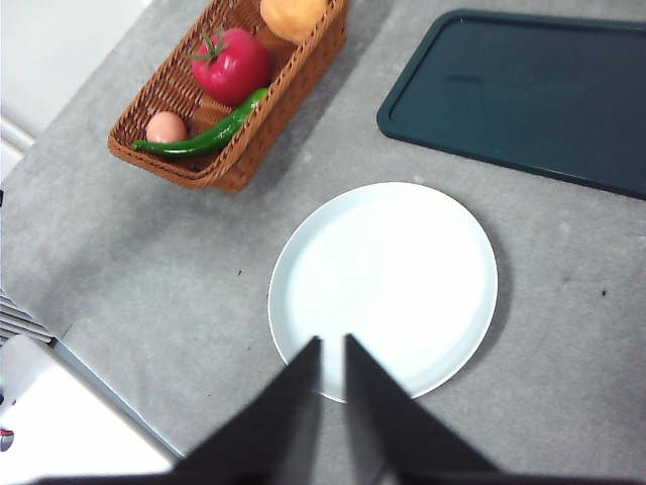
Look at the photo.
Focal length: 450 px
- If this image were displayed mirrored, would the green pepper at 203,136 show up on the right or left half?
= right
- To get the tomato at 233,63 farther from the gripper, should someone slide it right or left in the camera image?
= left
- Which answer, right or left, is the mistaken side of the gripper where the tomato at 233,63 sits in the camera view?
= right
